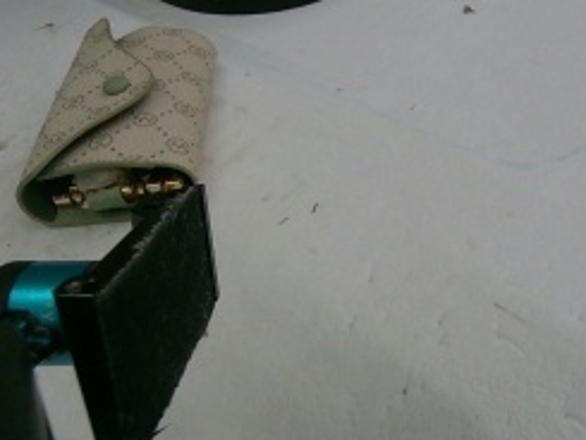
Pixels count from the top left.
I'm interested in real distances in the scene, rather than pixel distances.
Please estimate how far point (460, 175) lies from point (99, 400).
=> The distance separating point (460, 175) and point (99, 400) is roughly 16.5 cm.
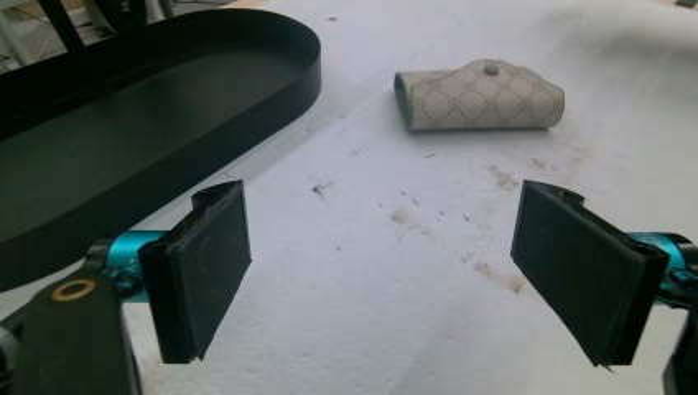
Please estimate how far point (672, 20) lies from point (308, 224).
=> The distance separating point (672, 20) and point (308, 224) is roughly 47.4 cm.
